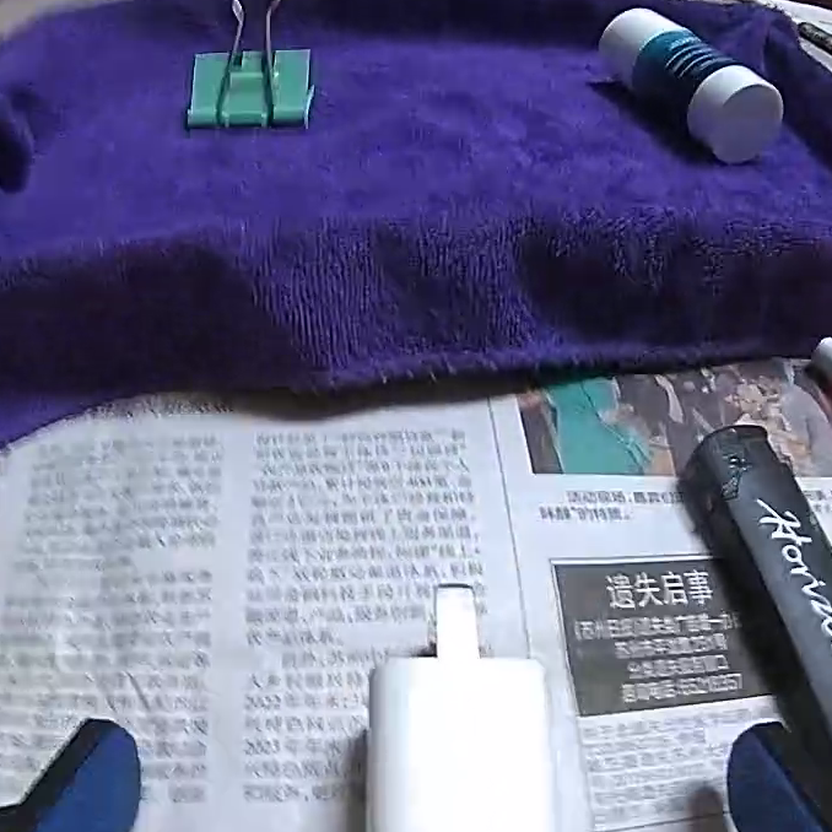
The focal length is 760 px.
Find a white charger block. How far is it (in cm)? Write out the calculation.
Position in the image: (458, 728)
Edges: (368, 735), (549, 735)
Apparent size = 549 − 368 = 181 px
True size ≈ 2.4 cm
Depth = focal length × true size / apparent size = 760 × 2.4 / 181 = 10.1 cm
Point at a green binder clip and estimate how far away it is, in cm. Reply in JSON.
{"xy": [233, 91], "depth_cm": 21.9}
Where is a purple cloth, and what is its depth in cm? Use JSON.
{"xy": [471, 208], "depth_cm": 14.4}
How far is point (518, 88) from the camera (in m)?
0.256
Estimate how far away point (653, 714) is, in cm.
12.5
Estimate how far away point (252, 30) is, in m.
0.255
